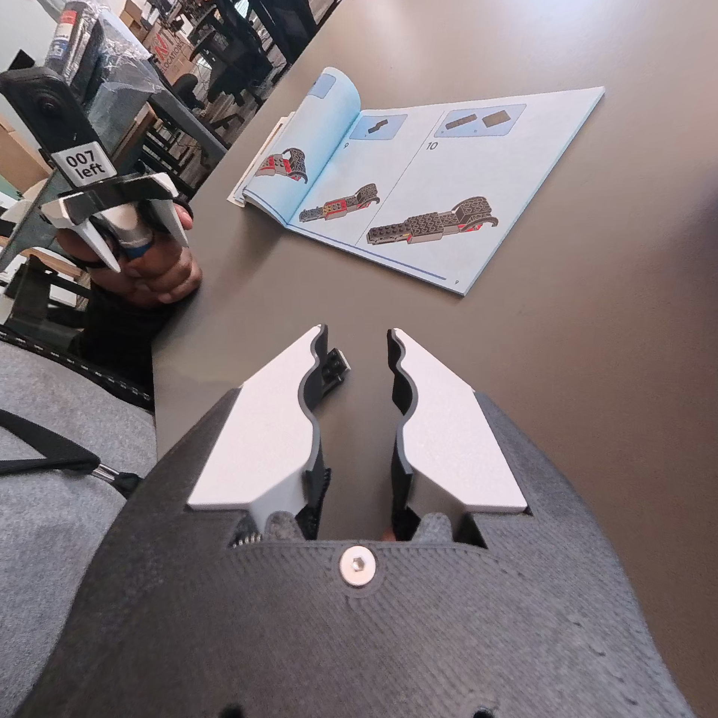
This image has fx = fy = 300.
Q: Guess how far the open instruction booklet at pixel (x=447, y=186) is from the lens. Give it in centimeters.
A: Roughly 19.1 cm.
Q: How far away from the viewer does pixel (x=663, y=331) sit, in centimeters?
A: Roughly 11.1 cm.
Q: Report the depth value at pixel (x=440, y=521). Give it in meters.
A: Roughly 0.060 m.
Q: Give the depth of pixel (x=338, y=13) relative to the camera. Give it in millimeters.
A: Roughly 396 mm.
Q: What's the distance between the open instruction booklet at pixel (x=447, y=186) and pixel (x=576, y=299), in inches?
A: Roughly 4.3 in.
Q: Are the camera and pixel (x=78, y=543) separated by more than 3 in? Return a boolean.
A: True
